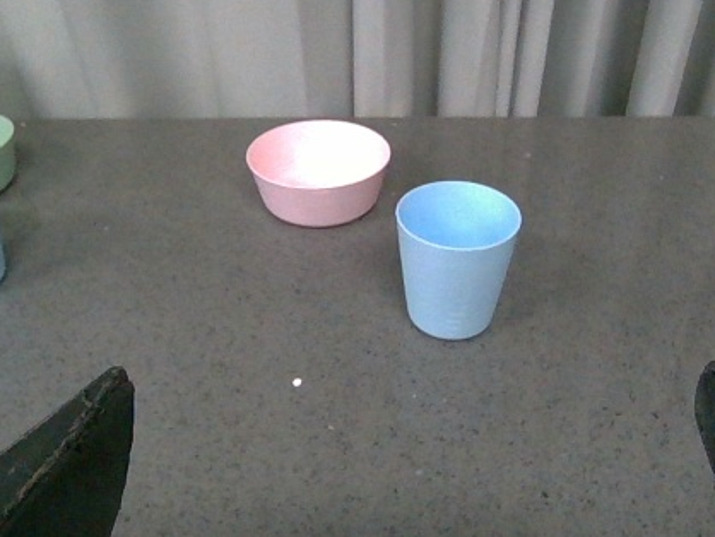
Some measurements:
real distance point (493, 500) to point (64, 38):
61.7 centimeters
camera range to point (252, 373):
42.9 centimeters
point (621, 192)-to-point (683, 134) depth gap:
9.5 centimeters
